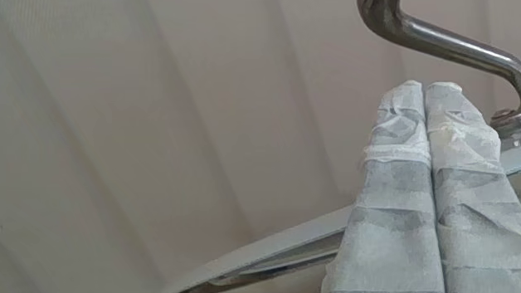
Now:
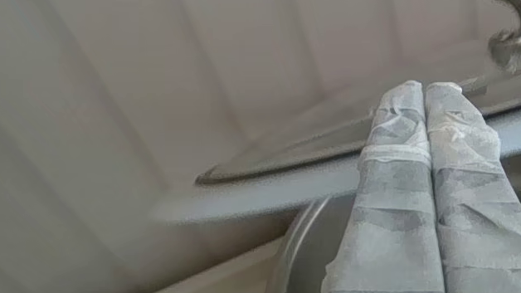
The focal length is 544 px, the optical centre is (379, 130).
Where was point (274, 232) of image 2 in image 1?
out of view
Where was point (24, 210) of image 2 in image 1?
out of view
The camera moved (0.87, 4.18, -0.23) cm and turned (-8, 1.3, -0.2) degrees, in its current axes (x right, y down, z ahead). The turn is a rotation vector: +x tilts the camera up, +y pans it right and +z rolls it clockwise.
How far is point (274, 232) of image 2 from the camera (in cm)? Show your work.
Match in image 1: out of view, so can't triangulate
Estimated depth ≈ 52.6 cm
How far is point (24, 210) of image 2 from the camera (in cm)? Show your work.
Match in image 1: out of view, so can't triangulate
Estimated depth ≈ 41.1 cm
